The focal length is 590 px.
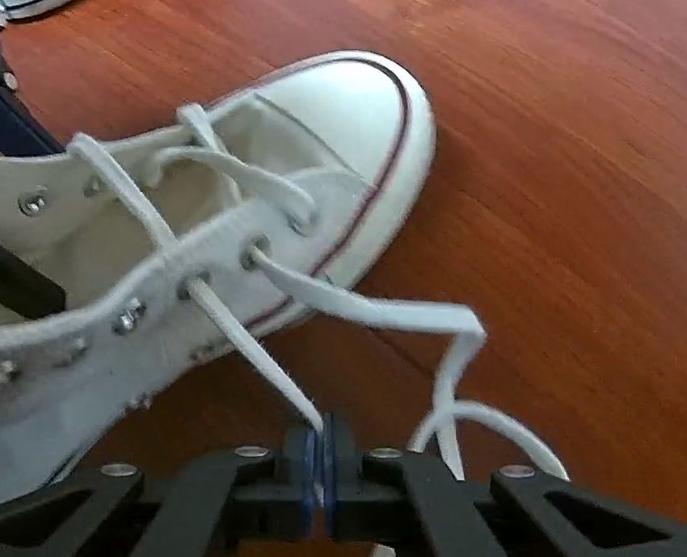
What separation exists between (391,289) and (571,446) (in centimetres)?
8.9

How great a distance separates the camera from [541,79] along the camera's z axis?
0.904ft

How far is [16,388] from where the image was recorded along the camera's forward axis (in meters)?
0.117

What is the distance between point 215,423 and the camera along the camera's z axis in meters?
0.206

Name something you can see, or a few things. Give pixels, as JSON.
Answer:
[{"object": "shoelace", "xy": [256, 357]}]

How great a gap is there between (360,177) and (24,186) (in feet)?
0.355

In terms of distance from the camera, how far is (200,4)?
0.298 m

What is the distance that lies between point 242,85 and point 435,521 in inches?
9.37

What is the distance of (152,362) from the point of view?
165mm

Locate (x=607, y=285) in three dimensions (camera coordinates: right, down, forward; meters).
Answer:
(0.107, 0.003, 0.230)

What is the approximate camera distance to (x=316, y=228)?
189 mm

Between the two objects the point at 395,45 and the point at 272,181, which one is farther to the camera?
the point at 395,45

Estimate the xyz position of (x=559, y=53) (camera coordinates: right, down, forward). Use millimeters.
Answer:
(112, -116, 284)

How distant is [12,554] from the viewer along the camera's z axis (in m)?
0.058

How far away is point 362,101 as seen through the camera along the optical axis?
0.208 metres

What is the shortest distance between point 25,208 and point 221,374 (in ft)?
0.296

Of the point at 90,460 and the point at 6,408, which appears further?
the point at 90,460

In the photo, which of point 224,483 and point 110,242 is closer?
point 224,483
